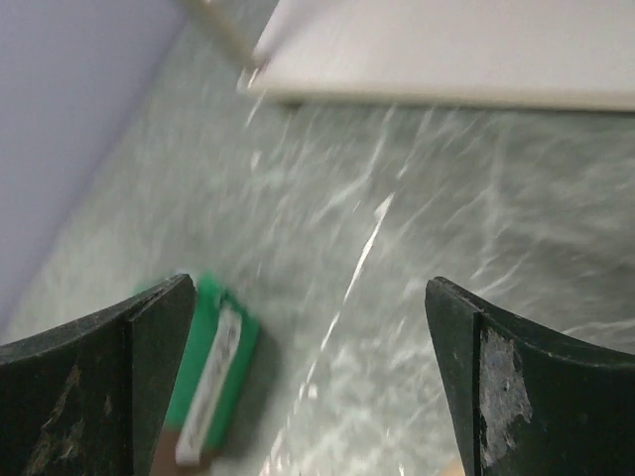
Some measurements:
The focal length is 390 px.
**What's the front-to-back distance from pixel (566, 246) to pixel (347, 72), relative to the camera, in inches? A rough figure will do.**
3 inches.

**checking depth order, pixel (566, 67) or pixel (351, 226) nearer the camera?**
Pixel (566, 67) is closest.

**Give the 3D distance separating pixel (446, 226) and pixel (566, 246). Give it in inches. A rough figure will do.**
Straight line: 3 inches.

